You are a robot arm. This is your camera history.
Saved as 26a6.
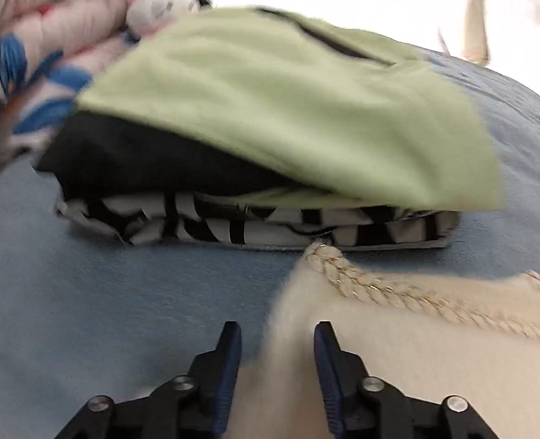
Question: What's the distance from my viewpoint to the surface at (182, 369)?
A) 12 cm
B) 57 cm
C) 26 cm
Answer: A) 12 cm

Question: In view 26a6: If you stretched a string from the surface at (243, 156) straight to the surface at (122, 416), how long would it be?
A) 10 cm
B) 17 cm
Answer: A) 10 cm

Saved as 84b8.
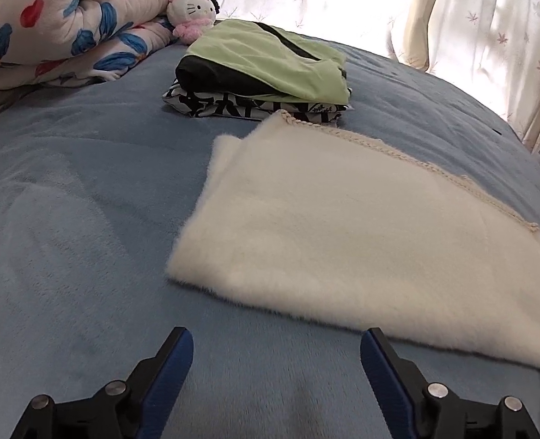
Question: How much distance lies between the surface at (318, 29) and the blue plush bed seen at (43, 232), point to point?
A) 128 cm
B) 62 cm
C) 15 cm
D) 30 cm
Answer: A) 128 cm

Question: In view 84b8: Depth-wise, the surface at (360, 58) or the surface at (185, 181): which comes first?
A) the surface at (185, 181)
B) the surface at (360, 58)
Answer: A) the surface at (185, 181)

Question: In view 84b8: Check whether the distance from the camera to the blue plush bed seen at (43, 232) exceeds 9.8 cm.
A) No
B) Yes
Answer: B) Yes

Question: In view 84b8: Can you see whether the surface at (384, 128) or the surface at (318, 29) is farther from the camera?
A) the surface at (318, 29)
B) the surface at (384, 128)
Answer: A) the surface at (318, 29)

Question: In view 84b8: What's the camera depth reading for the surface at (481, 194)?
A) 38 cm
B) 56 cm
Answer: A) 38 cm

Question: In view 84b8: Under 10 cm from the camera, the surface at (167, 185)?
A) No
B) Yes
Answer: A) No

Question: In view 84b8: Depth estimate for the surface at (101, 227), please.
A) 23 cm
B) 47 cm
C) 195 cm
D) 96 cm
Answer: A) 23 cm

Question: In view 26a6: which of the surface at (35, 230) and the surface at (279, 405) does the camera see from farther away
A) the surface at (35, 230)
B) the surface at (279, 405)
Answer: A) the surface at (35, 230)

